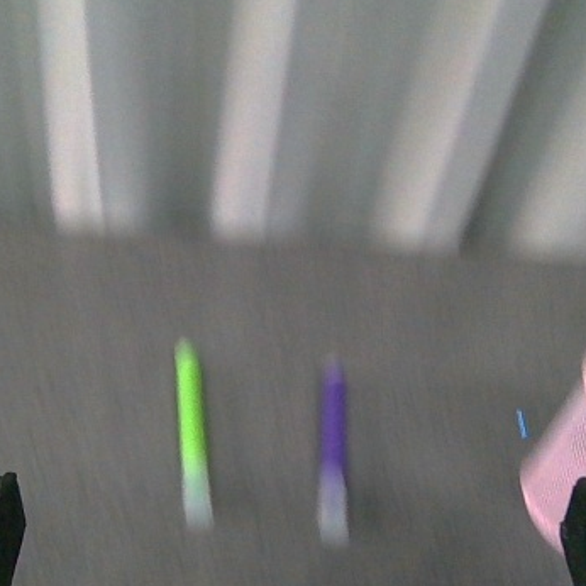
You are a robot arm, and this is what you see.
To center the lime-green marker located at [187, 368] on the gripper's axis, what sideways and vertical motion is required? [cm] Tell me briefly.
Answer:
The gripper should go 3.5 cm left and 16.8 cm down.
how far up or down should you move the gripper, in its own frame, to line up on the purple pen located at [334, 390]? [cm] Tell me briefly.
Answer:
You'd move 18.5 cm down.
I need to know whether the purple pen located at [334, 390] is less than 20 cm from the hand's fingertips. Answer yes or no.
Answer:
no
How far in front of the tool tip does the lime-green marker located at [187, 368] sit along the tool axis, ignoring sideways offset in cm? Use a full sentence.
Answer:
Ignoring sideways offset, the lime-green marker located at [187, 368] is ahead of the fingertips along the approach axis by 32.6 cm.
